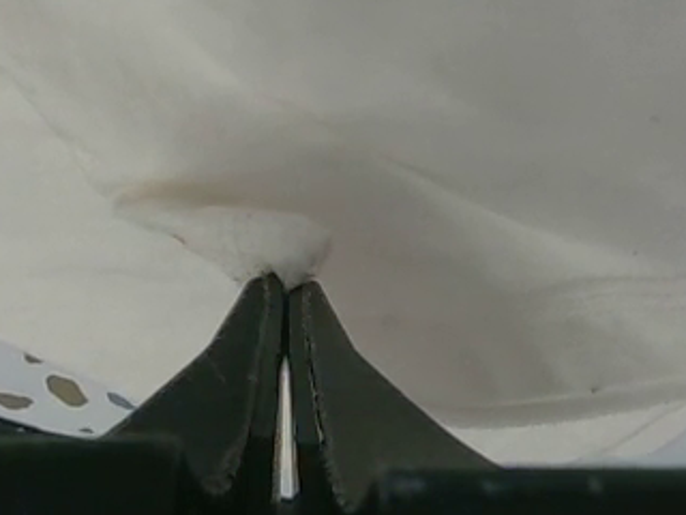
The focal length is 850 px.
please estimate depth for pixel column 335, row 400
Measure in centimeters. Approximately 9.0cm.
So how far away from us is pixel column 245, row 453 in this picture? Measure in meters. It's about 0.074m away.
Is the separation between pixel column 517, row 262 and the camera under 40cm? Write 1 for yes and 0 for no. 1
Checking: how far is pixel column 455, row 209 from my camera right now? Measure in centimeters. That's 17.9cm.
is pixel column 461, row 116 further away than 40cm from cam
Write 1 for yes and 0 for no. 0
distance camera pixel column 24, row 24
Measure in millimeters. I'd say 160mm.
